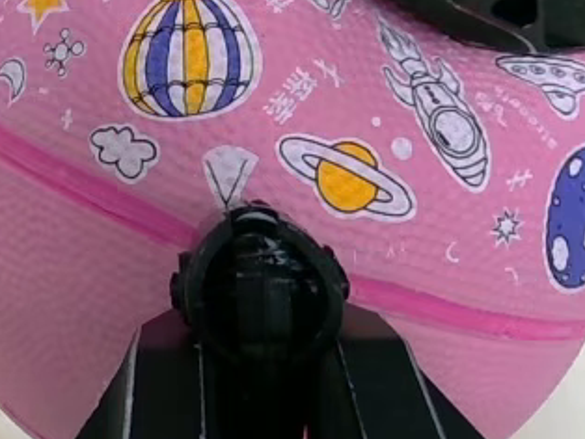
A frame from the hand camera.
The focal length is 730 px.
Question: What's the 3D distance pixel (243, 287) to the black fitting at (258, 302)? Report lengths in mm. Use a full sentence.
Answer: The actual distance between pixel (243, 287) and the black fitting at (258, 302) is close to 2 mm.

Question: Compared with the black fitting at (258, 302), is pixel (40, 339) farther from the camera?
Answer: yes

Question: Is it the case that pixel (163, 212) is closer to the camera than pixel (243, 287)?
Answer: no

